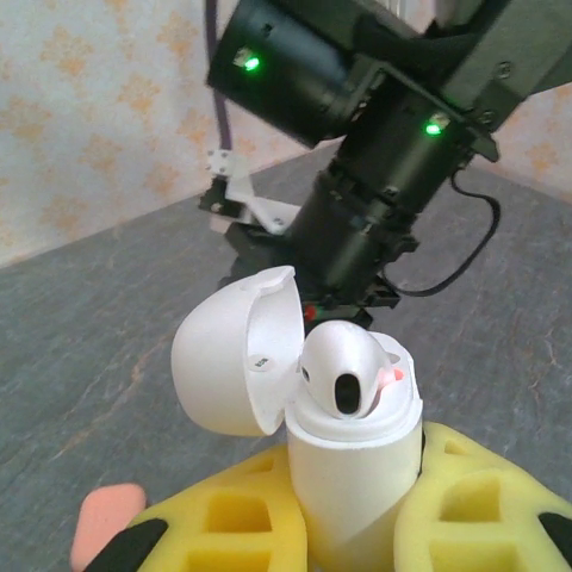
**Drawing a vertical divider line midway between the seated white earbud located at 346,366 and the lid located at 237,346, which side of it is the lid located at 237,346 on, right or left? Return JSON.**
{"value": "left"}

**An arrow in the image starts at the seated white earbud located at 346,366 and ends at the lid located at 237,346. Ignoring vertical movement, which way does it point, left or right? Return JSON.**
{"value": "left"}

